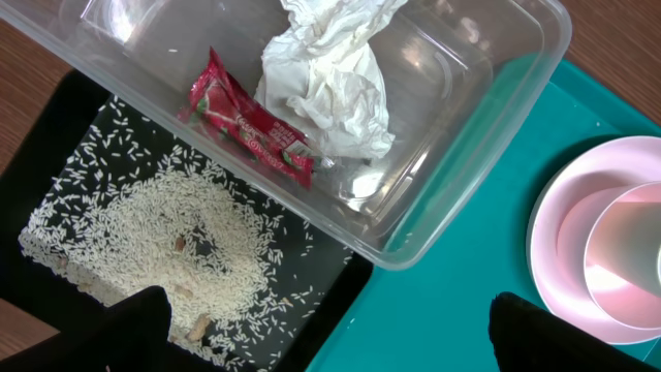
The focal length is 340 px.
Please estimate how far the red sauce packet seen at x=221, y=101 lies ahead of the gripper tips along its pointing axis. 18.8cm
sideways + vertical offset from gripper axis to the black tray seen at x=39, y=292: left 25.2cm / down 13.6cm
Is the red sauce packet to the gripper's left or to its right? left
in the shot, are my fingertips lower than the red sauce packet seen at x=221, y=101 yes
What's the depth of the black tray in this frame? 28.6cm
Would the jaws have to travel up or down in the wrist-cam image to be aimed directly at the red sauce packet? up
